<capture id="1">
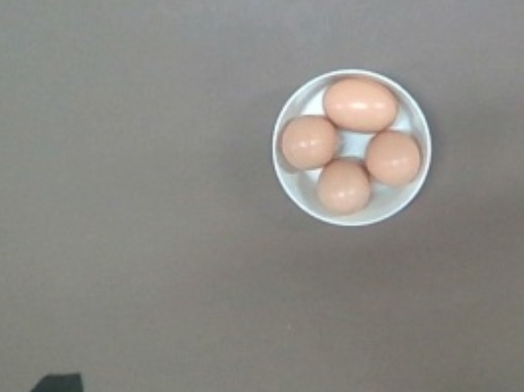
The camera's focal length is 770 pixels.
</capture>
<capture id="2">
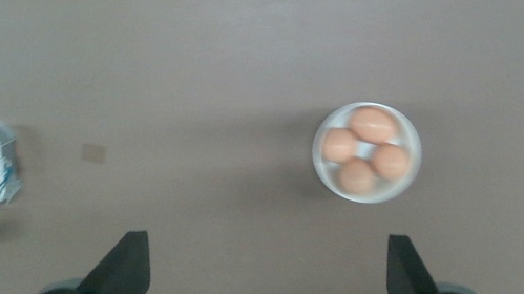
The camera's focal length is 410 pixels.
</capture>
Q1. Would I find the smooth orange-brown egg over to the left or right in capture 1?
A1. right

